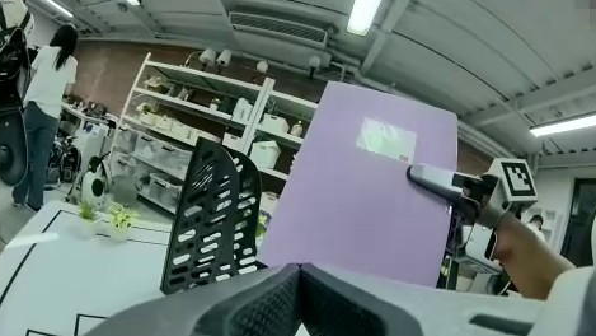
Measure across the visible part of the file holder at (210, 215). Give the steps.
Physical span ≈ 15.0 cm
Opposite edges: (174, 213), (254, 231)
Apparent span = sqrt((254 - 174)^2 + (231 - 213)^2) = 82 px
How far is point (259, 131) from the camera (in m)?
2.31
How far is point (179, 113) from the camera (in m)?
2.90
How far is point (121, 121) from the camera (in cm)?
227.0
